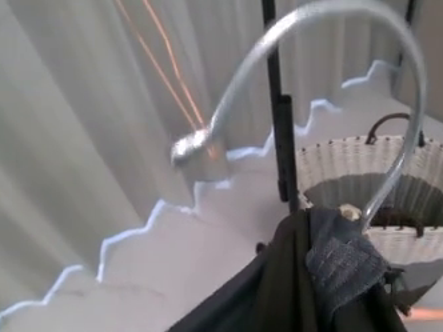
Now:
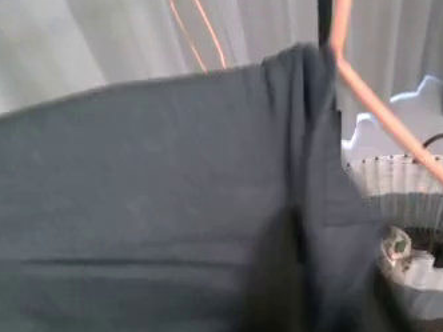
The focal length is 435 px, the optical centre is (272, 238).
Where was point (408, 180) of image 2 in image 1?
[363, 161]
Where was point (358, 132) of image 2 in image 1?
[312, 119]
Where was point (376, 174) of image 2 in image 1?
[332, 157]
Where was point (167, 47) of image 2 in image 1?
[114, 41]
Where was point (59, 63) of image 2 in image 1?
[2, 61]
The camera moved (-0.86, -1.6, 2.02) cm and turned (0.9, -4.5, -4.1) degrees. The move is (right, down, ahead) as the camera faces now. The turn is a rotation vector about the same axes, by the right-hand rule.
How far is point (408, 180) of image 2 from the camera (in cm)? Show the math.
In image 1: (363, 161)
Lens distortion: small
Without the rotation = (363, 161) rotated by (-0.9, 4.5, 4.1) degrees = (404, 175)
Disparity in y = 175 − 180 = -5 px, too small to triangulate
Depth by eye ≈ 114.9 cm
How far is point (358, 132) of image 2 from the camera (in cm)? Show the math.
In image 1: (312, 119)
Lens distortion: small
Without the rotation = (312, 119) rotated by (-0.9, 4.5, 4.1) degrees = (355, 129)
Disparity in x = 355 − 358 = -3 px, too small to triangulate
Depth by eye ≈ 178.6 cm
